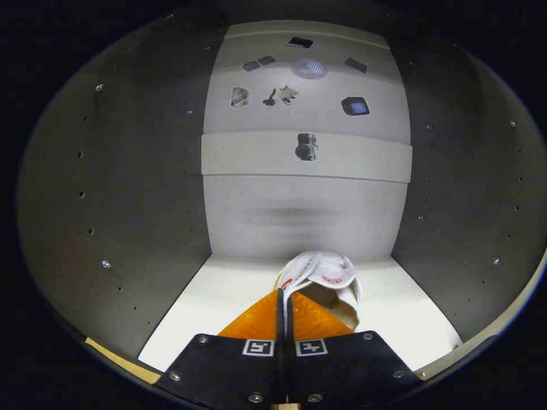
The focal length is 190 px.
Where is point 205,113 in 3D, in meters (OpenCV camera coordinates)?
(-0.114, -0.174, 0.259)

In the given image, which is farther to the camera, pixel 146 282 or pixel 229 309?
pixel 229 309

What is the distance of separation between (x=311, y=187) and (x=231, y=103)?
20.3 centimetres

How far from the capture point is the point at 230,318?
6.71 inches

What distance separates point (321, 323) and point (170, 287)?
18.9cm

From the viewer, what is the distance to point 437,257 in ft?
0.55

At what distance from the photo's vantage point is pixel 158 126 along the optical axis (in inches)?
6.25

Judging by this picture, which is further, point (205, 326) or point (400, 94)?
point (400, 94)

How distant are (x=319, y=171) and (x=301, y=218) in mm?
87

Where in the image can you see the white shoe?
[327,285]

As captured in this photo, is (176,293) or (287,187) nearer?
(176,293)

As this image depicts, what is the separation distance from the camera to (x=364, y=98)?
23.3 centimetres

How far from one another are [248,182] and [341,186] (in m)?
0.14

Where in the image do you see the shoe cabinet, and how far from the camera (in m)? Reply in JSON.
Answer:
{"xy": [145, 187], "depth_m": 0.156}

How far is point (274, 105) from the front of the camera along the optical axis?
0.822ft

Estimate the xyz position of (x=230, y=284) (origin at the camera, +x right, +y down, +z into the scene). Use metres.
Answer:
(-0.062, 0.127, 0.236)

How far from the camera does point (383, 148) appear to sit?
24.7 centimetres

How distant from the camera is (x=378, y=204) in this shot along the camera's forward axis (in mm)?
271

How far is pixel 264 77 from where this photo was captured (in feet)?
0.79
